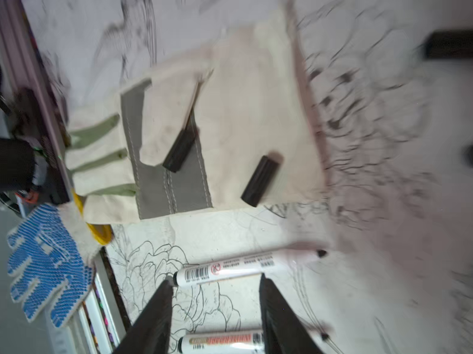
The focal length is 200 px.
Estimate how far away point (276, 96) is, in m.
0.146
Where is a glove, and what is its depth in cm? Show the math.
Location: (53, 245)
Opposite edges: (53, 205), (54, 325)
Size in the image = sqrt((54 - 53)^2 + (325 - 205)^2) = 120 px
True size ≈ 14.7 cm
Distance from the camera = focal length * true size / size in the image = 200 * 14.7 / 120 = 24.5 cm
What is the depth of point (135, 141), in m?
0.196
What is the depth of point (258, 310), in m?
0.163
